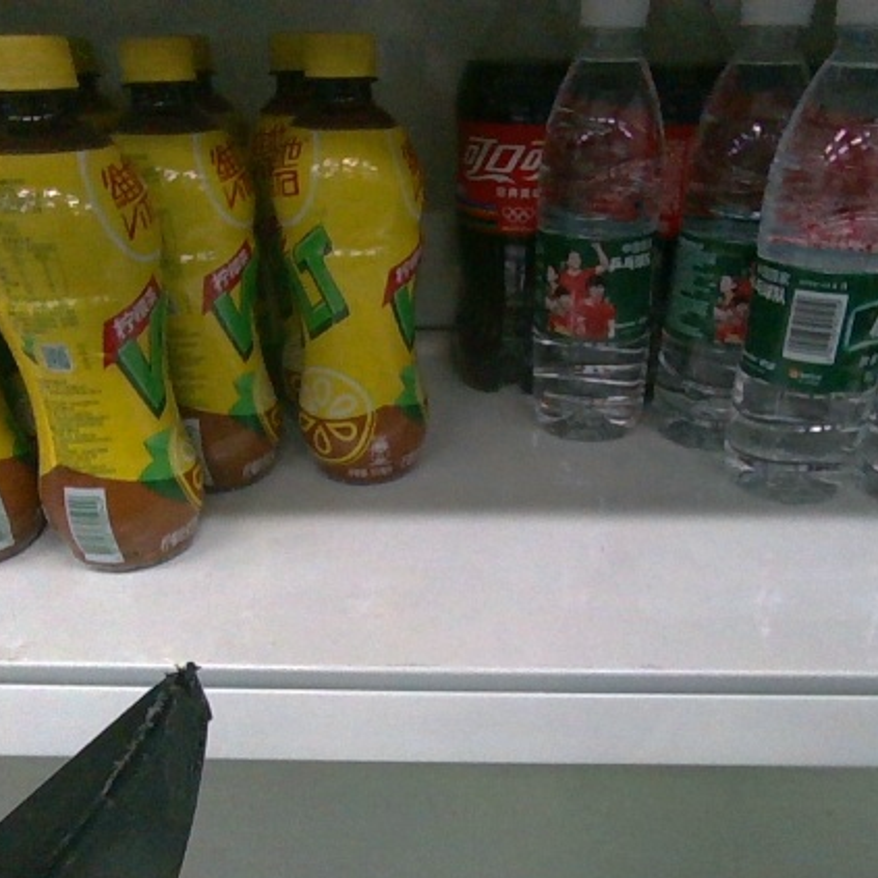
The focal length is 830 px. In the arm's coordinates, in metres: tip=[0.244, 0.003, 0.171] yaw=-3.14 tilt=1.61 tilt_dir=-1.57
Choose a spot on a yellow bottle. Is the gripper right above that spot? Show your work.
Yellow bottle: pixel (61, 227)
Going straight down, the gripper lands: below the image
Error right in the image ≈ -0.147 m
Error up in the image ≈ 0.222 m
Image right, in the arm's axes = (cos(yaw), sin(yaw)) = (cos(-3.14), sin(-3.14)) = (-1.000, -0.002)
Image up, in the arm's axes = (-sin(yaw), cos(yaw)) = (0.002, -1.000)
Move = error right × image right + error up × image up = -0.147 × (-1.000, -0.002) + 0.222 × (0.002, -1.000) = (0.147, -0.222) m
Target = tip + move = (0.244, 0.003) + (0.147, -0.222) = (0.391, -0.219) m
Distance to move = √(0.147² + (-0.222)²) = 0.266 m
Lined up (within 0.02 m)? 0.266 ≥ 0.02, so no
